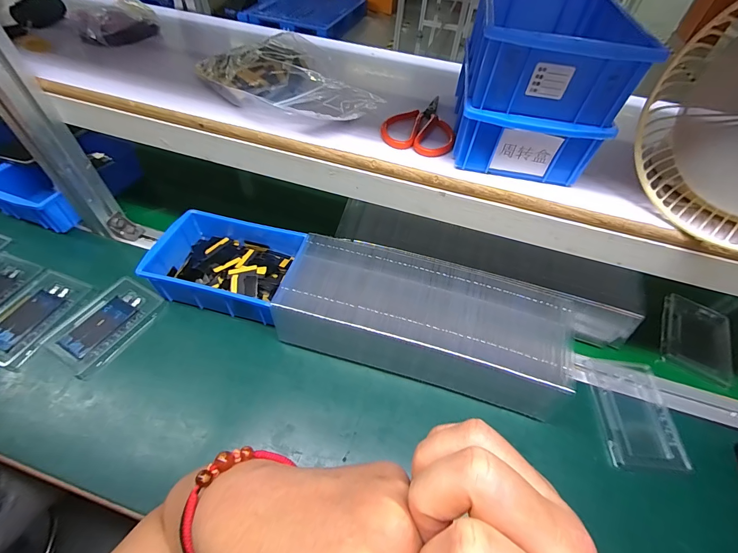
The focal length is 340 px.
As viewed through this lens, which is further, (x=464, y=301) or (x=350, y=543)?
(x=464, y=301)

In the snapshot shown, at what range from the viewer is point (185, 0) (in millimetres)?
584

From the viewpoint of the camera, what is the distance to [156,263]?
469mm

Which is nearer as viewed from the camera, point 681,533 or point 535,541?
point 535,541

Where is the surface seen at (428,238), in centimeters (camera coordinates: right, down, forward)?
(8.4, -5.5, 49.0)

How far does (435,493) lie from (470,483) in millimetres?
14

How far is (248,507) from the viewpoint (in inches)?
5.65

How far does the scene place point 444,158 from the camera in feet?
1.200

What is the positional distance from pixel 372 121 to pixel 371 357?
278mm

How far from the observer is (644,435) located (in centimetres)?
42.1

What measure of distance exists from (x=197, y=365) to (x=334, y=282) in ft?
0.674

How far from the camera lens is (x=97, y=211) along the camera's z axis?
51.8 cm

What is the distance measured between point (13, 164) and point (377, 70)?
58.6cm

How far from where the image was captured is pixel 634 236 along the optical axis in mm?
331

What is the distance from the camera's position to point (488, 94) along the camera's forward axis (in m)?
0.293

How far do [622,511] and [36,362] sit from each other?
0.705m

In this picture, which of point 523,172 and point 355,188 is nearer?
point 523,172

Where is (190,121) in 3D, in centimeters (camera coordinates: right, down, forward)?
(-19.6, -17.0, 37.8)

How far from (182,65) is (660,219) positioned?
2.144 feet

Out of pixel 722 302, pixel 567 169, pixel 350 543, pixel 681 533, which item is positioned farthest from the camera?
pixel 722 302

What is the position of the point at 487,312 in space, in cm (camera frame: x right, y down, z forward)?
(14.3, 4.3, 41.6)

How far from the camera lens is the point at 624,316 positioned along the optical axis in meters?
0.455

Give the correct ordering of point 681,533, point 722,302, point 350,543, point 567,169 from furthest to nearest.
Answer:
1. point 722,302
2. point 681,533
3. point 567,169
4. point 350,543
